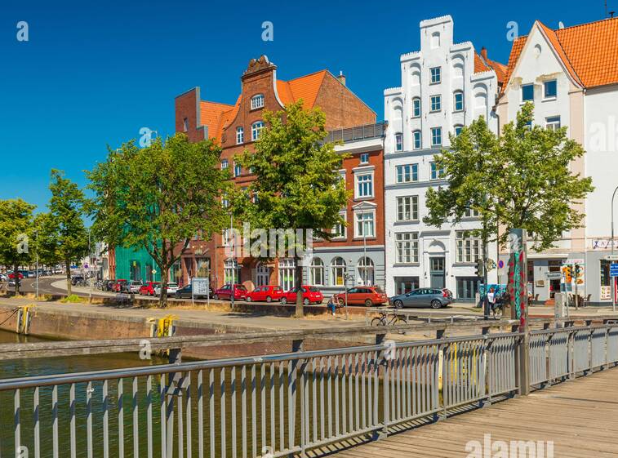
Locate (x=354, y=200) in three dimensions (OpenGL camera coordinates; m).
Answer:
(3.37, 2.09, -51.95)

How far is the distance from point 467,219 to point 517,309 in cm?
3639

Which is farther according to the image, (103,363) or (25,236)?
(25,236)

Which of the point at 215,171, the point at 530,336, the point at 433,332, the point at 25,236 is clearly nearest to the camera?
the point at 530,336

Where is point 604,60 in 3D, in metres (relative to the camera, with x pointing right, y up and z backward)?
(19.33, 10.95, -47.40)

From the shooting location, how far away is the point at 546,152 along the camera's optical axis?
3499 centimetres

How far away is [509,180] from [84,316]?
84.6 feet

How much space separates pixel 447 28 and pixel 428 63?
2521 mm

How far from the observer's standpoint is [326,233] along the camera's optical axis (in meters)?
37.4

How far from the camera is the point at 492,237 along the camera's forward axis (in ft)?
145

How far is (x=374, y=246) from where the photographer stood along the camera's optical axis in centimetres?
5082

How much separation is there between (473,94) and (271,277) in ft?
67.6

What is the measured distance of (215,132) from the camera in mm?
65868

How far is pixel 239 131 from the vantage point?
59.3 metres

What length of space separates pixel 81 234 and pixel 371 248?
25013 mm

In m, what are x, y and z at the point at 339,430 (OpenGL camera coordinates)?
(0.32, -2.11, -7.09)

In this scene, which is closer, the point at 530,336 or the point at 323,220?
the point at 530,336

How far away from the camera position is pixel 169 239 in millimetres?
43688

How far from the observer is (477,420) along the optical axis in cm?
866

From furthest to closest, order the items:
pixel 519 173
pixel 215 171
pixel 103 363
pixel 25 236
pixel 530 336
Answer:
1. pixel 25 236
2. pixel 215 171
3. pixel 519 173
4. pixel 103 363
5. pixel 530 336

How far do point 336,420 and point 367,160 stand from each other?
45713 mm

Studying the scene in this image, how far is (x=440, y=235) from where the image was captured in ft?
156

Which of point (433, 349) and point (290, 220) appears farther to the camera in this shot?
point (290, 220)
